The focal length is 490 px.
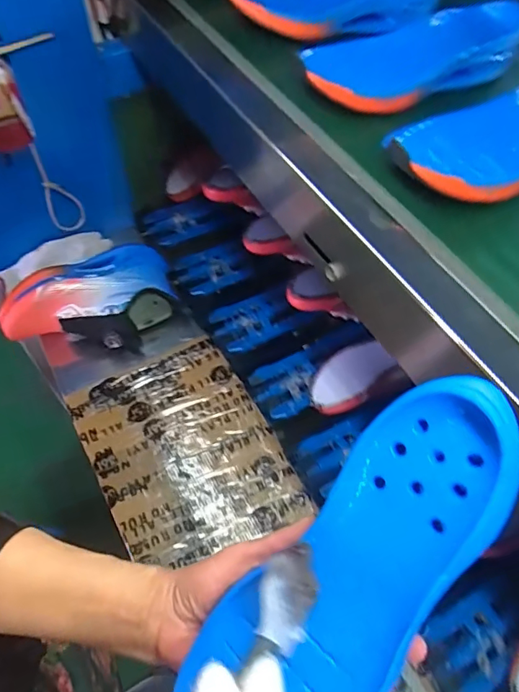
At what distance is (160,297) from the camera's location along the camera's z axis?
77.4 centimetres

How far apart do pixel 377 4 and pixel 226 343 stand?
0.492 metres

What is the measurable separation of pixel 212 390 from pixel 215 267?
0.891 feet

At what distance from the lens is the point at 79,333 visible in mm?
761

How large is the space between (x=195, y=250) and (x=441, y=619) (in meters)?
0.718

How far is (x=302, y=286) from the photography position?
762mm

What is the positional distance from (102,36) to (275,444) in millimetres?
614

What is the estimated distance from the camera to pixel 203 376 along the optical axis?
74.8 centimetres

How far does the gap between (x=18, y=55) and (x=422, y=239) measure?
0.567m

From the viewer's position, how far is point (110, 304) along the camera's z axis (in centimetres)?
74.1

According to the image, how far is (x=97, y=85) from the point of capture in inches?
28.55

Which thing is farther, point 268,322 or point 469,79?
point 268,322

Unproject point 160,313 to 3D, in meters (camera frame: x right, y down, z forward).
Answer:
(-0.157, -0.051, 0.782)

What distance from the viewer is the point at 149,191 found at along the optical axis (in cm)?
101.1

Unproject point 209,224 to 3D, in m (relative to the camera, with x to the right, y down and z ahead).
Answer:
(-0.100, -0.237, 0.979)

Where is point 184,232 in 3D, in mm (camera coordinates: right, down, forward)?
(-147, -219, 967)

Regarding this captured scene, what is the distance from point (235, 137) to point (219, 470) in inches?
23.28

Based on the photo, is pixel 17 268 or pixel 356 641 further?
pixel 17 268

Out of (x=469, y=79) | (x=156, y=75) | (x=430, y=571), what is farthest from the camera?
(x=156, y=75)

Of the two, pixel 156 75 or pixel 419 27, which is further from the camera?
pixel 156 75

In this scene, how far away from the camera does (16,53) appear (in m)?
0.621

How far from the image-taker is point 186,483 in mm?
658

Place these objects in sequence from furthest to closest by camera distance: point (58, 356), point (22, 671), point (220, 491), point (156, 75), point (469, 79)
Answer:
point (58, 356), point (156, 75), point (220, 491), point (469, 79), point (22, 671)
